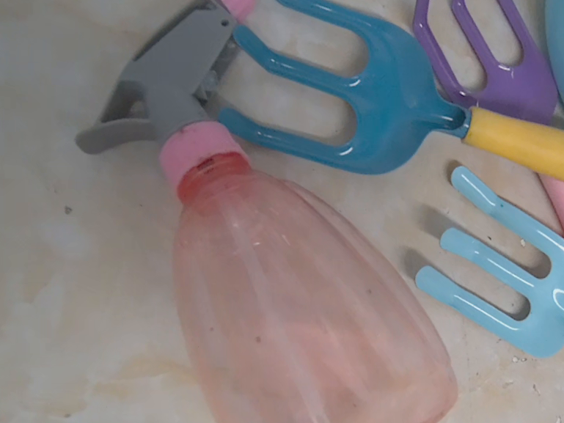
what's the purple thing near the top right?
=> a purple garden fork or rake
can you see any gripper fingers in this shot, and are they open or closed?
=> no gripper visible, can't tell
Tell me if point [419, 336] is farther away than the purple rake at [496, 72]. Answer yes or no.
=> no
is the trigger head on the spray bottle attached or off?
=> The trigger head is attached to the bottle.
Need the closer of the light-blue fork at [530, 292] and the pink spray bottle at [300, 339] to the camera.
=> the pink spray bottle
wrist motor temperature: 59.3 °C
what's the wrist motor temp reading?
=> 59.3 °C
